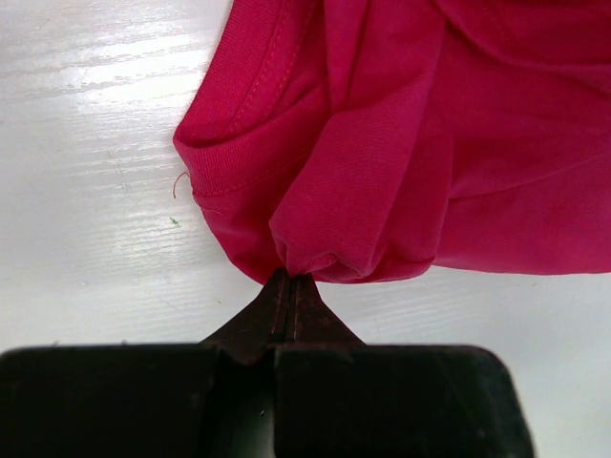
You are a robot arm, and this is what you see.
Input: Depth reading at pixel (253,56)?
A: 58.0 centimeters
B: 27.3 centimeters
C: 12.8 centimeters
Output: C
Input: Depth reading at pixel (385,115)?
A: 11.7 centimeters
B: 3.8 centimeters
C: 6.7 centimeters
Output: A
Input: Depth reading at pixel (411,172)?
A: 23.5 centimeters
B: 41.8 centimeters
C: 13.3 centimeters
D: 7.5 centimeters
Output: C
Input: Depth reading at pixel (250,113)?
A: 13.4 centimeters
B: 35.4 centimeters
C: 57.6 centimeters
D: 21.8 centimeters
Output: A
